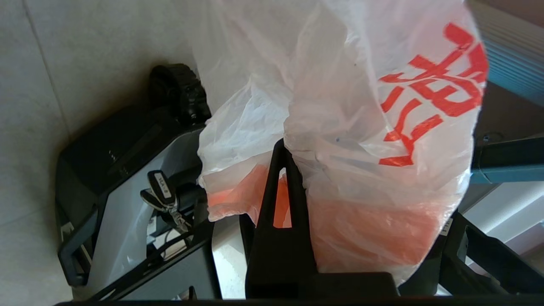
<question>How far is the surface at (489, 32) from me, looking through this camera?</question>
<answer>68.4 centimeters.</answer>
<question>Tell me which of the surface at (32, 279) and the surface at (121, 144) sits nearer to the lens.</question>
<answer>The surface at (121, 144).</answer>
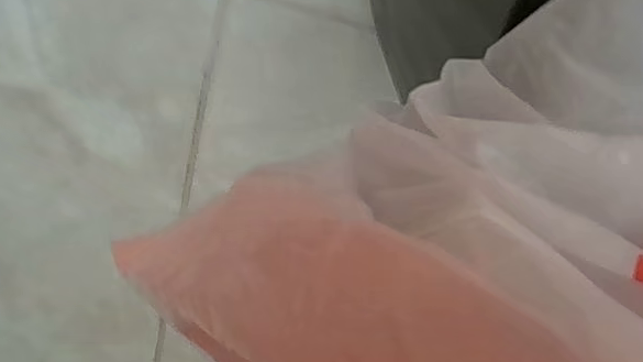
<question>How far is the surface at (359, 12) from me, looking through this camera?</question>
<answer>36.8 centimeters.</answer>
